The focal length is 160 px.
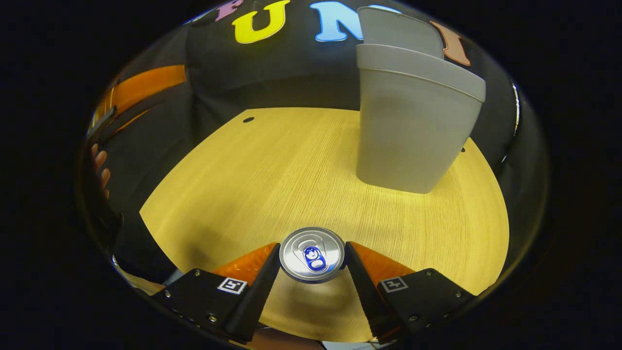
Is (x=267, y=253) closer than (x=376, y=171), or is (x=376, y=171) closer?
(x=267, y=253)

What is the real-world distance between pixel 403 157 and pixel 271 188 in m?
0.246

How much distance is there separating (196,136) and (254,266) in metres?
0.994

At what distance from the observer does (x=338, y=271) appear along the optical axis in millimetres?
113

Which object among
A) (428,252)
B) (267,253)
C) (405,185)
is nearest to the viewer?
(267,253)

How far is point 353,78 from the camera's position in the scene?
1.445 ft

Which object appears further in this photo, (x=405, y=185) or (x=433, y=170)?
(x=405, y=185)

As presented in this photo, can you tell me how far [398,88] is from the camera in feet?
0.420

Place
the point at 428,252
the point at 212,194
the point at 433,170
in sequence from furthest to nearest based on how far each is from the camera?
the point at 212,194 → the point at 433,170 → the point at 428,252

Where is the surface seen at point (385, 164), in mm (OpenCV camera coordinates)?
(119, -29, 236)

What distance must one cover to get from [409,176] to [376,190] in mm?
71

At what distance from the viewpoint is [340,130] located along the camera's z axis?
433 millimetres

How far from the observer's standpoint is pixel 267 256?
0.375 feet

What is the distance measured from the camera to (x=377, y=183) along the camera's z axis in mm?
274

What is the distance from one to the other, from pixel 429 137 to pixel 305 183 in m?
0.235

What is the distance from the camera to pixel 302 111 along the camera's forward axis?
56.7cm

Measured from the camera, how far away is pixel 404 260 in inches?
6.81

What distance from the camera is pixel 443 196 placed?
0.242 metres

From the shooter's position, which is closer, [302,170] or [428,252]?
[428,252]

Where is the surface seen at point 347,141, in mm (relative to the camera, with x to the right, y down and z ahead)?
(91, -115, 389)

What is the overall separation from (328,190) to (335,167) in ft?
0.224

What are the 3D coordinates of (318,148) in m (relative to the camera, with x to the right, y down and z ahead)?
(0.012, -0.088, 0.377)

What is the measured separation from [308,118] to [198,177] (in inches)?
16.46
